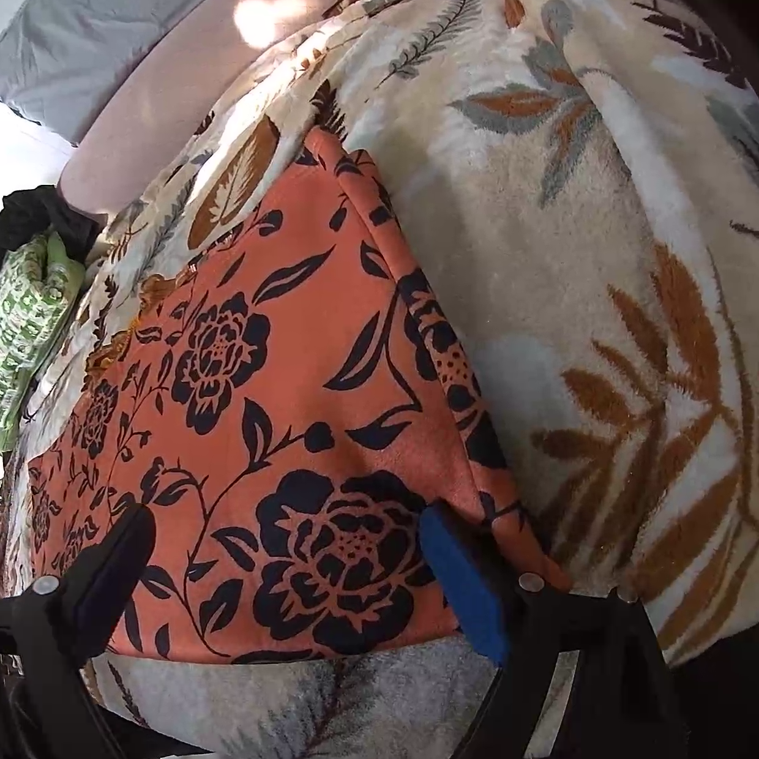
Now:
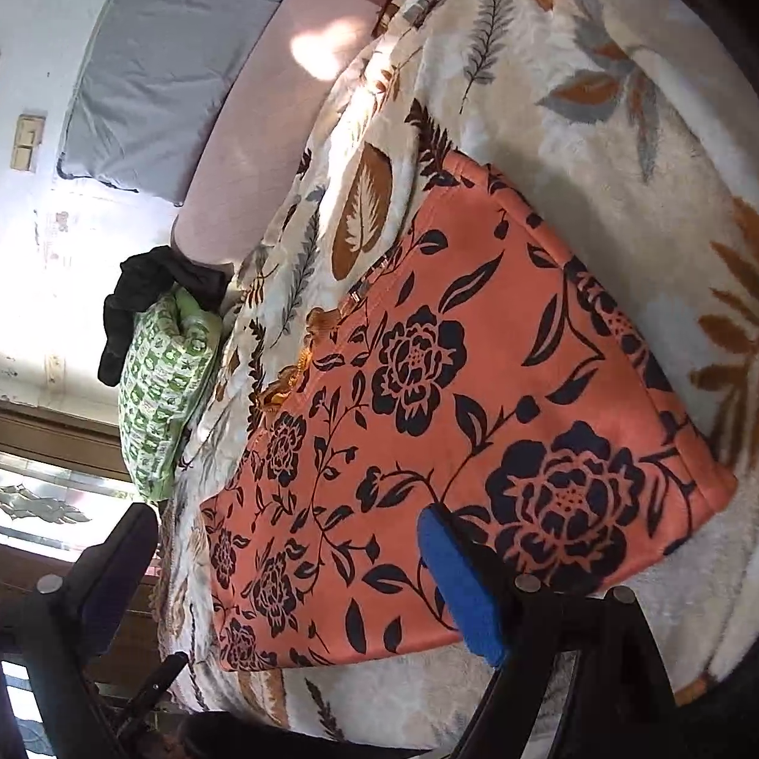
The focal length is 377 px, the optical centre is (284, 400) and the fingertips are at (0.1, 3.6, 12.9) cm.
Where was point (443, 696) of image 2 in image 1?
[224, 710]
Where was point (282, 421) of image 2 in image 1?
[101, 388]
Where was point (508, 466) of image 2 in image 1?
[285, 494]
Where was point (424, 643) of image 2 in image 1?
[189, 656]
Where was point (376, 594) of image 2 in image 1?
[148, 595]
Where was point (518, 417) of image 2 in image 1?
[305, 443]
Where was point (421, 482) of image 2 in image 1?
[194, 486]
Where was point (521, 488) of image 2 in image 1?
[297, 523]
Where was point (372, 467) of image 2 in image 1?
[158, 457]
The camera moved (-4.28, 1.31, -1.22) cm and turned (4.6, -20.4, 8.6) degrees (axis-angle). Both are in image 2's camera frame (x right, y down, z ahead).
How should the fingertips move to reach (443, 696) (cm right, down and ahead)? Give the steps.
Match in image 1: (224, 710)
Lens distortion: too large to triangulate
Depth by eye ≈ 14.3 cm
Right of the camera ≈ 8.6 cm
Down from the camera ≈ 16.0 cm
From the fingertips = (right, down, depth) - fingertips = (8.6, 16.0, 14.3) - (0.1, 3.6, 12.9) = (8.5, 12.4, 1.4) cm
Would the fingertips close on that exact spot? no
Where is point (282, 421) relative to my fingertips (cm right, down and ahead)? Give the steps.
Match in image 1: (101, 388)
Lens distortion: too large to triangulate
Depth by eye ≈ 36.7 cm
Right of the camera = (x - centre x) * depth / focal length = (282 - 284) * 36.7 / 377 = -0.2 cm
Down from the camera = (y - centre y) * depth / focal length = (421 - 400) * 36.7 / 377 = 2.0 cm
From the fingertips = (right, down, depth) - fingertips = (-0.2, 2.0, 36.7) - (0.1, 3.6, 12.9) = (-0.3, -1.6, 23.8) cm
Would the fingertips close on that exact spot? no
